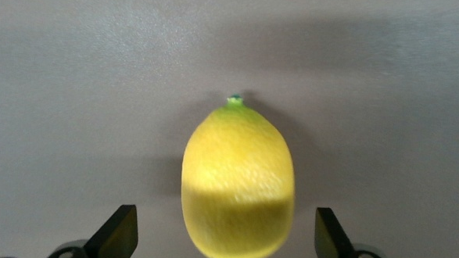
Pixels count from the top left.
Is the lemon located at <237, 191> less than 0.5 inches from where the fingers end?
no
